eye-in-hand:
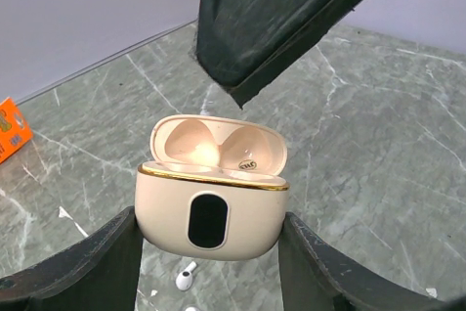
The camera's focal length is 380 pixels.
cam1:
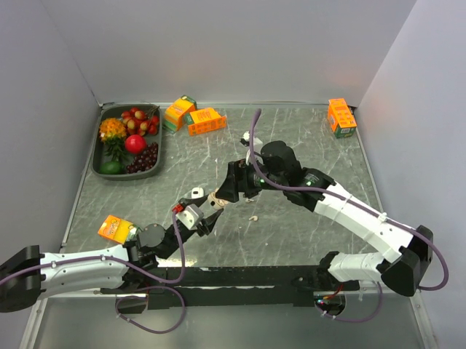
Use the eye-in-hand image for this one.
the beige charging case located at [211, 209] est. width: 0.051 meters
